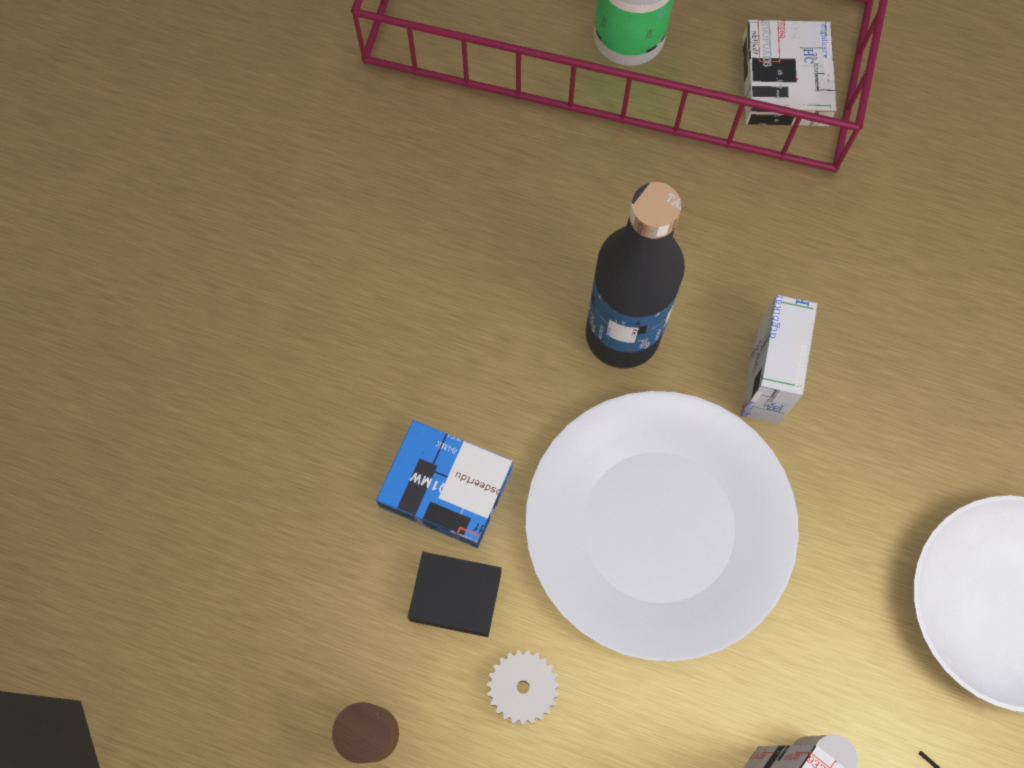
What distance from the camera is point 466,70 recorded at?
981 millimetres

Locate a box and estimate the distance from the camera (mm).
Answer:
(779, 359), 848 mm

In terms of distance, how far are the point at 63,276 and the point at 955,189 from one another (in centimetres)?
73.3

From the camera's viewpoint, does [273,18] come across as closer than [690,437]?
No

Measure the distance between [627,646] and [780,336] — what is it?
24.8 centimetres

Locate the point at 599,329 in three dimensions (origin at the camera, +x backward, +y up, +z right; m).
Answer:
(-0.878, 0.040, 0.065)

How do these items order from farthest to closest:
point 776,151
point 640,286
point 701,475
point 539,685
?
point 776,151, point 701,475, point 539,685, point 640,286

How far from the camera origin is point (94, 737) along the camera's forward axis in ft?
2.788

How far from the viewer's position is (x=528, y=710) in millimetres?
835

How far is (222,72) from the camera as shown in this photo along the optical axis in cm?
101.1

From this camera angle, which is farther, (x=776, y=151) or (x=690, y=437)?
(x=776, y=151)

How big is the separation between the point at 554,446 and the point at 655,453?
8.0 cm

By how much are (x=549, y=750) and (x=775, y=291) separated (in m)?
0.398

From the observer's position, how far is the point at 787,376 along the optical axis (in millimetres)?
844

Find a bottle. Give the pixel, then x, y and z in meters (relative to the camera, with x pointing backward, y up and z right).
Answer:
[636, 280], at (-0.781, 0.068, 0.082)

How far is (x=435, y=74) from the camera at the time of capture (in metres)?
1.002

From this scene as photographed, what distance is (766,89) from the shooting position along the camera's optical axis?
0.974 m

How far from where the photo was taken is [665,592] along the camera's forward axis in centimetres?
87.6

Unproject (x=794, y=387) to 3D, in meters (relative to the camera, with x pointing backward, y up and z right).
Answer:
(-0.842, -0.002, 0.201)
